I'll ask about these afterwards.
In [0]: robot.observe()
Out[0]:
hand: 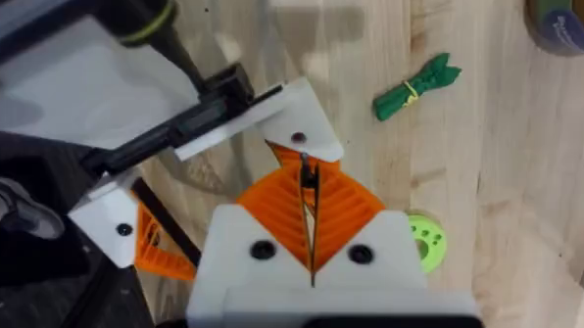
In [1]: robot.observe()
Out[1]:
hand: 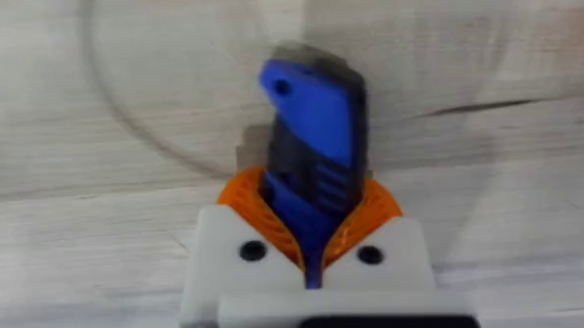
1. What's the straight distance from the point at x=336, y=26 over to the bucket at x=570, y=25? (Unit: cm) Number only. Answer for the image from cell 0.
21.8
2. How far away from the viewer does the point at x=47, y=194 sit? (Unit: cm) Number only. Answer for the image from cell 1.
20.7
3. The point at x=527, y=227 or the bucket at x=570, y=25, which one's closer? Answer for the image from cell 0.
bucket at x=570, y=25
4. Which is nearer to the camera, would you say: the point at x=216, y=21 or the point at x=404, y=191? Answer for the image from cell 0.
point at x=216, y=21
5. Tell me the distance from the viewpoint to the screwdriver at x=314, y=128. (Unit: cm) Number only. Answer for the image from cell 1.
16.9
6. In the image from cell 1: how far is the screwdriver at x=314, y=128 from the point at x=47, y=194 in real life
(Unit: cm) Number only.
15.7
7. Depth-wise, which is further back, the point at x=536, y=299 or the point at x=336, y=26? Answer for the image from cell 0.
point at x=536, y=299
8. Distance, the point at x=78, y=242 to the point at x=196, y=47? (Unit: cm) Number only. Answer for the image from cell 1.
14.9
